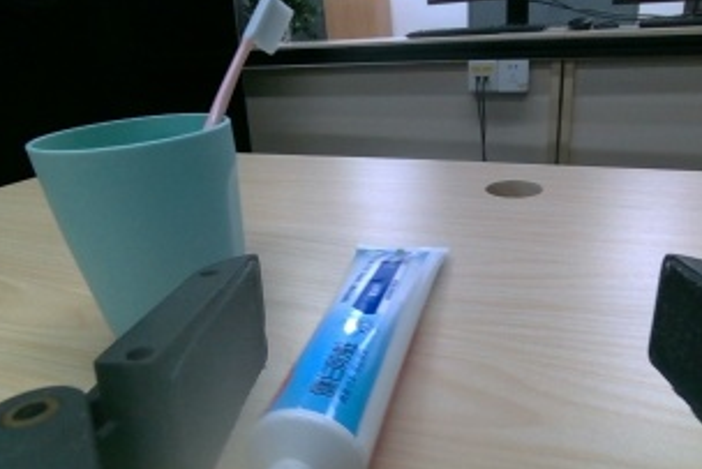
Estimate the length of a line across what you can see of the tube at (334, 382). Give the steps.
Real span ≈ 3.3 cm
Edges: (293, 367), (387, 401)
Span in pixels = √((387 − 293)² + (401 − 367)²) = 100 px
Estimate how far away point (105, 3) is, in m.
1.091
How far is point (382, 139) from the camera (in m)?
1.588
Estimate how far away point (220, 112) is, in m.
0.250
